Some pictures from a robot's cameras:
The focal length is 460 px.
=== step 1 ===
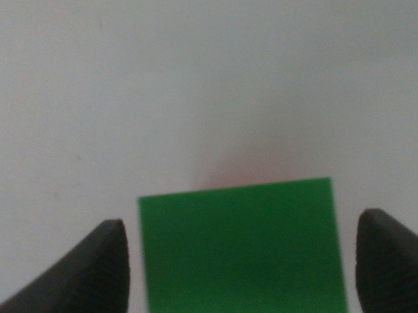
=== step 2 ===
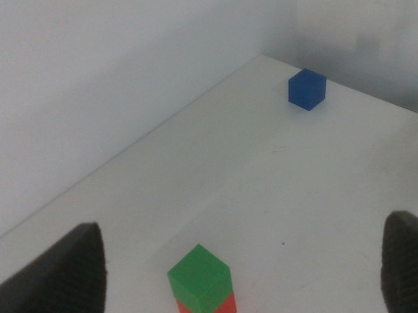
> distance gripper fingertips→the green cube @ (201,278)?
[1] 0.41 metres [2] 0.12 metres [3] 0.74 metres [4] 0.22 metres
[1]
